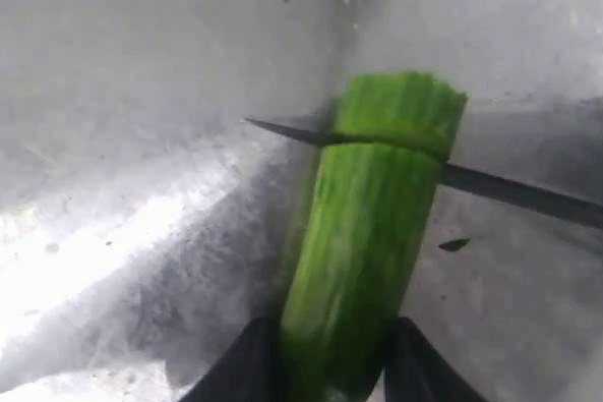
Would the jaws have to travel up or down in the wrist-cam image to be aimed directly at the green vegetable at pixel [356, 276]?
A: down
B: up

B

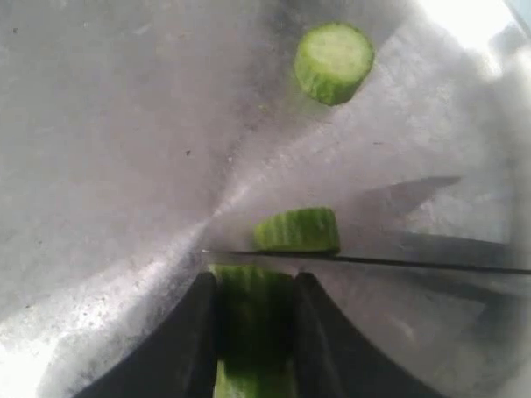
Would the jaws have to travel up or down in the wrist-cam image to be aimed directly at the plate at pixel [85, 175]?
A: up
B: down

A

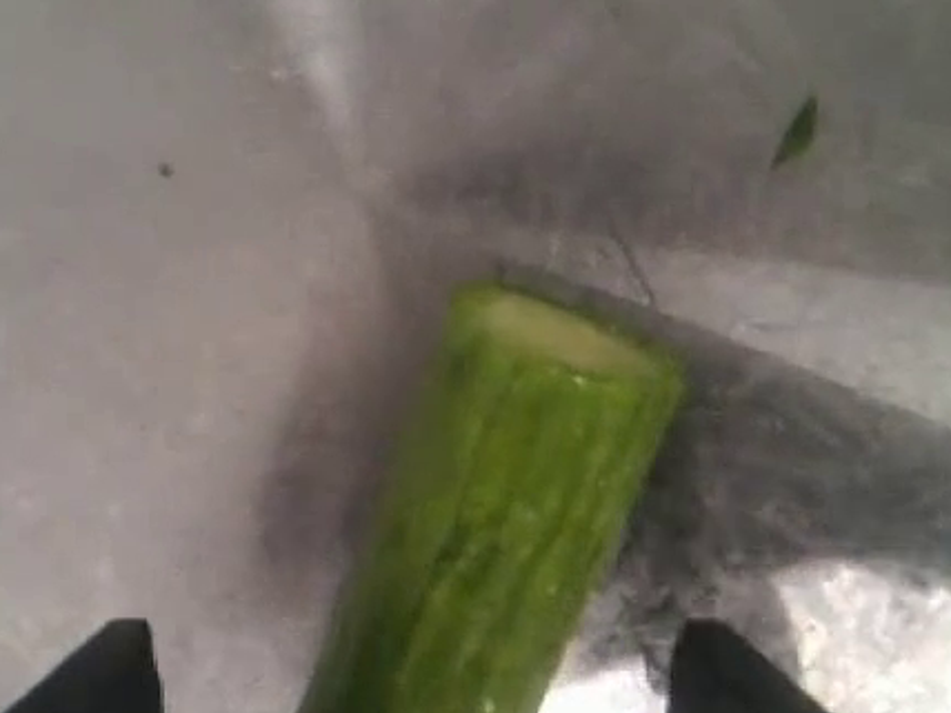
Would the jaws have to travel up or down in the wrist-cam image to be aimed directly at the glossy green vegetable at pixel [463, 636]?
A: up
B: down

A

